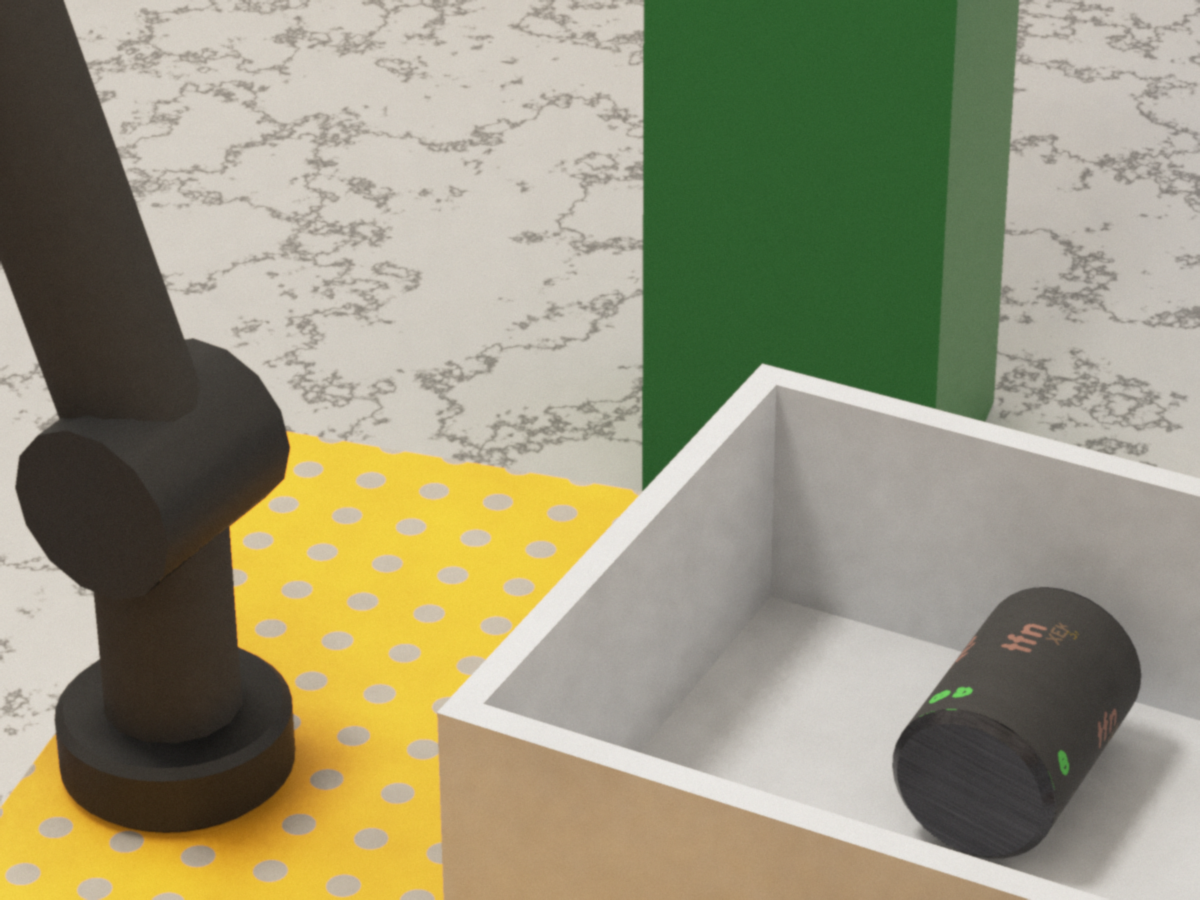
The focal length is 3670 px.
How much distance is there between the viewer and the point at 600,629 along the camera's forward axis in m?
1.551

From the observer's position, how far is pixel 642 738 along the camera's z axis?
63.99 inches

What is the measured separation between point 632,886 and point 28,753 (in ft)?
5.401

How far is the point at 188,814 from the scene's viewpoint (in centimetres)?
157.5

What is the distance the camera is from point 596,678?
1.560m

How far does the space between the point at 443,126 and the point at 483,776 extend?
2549 mm

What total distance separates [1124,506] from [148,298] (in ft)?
1.433

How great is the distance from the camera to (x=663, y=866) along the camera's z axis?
1.438 metres

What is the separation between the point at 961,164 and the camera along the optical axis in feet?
10.173

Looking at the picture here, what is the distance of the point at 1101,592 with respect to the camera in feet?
5.365

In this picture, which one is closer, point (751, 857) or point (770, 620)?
point (751, 857)

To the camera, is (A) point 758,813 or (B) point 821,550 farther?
(B) point 821,550

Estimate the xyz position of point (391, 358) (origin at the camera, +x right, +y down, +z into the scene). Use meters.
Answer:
(-0.202, -0.089, 3.553)

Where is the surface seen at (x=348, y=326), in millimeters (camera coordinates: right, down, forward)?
(-247, -121, 3604)

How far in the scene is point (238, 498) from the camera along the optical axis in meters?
1.532

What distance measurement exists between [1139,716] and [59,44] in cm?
56.9

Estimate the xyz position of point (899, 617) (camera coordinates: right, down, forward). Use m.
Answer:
(0.138, 0.077, 1.697)

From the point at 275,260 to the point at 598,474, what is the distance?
1.697 feet

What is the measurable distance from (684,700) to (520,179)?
7.347ft

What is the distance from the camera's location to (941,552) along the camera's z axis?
166.7 centimetres

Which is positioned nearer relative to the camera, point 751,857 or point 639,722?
point 751,857
